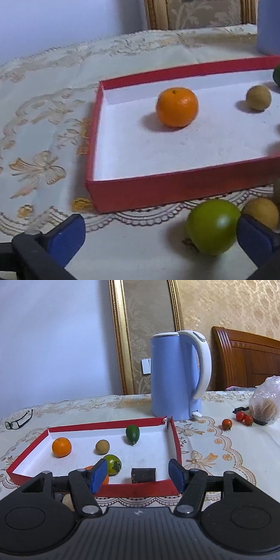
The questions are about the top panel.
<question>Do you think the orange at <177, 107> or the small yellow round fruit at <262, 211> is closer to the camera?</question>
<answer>small yellow round fruit</answer>
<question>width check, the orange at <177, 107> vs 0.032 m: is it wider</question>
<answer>Yes</answer>
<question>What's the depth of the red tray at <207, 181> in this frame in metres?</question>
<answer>0.199</answer>
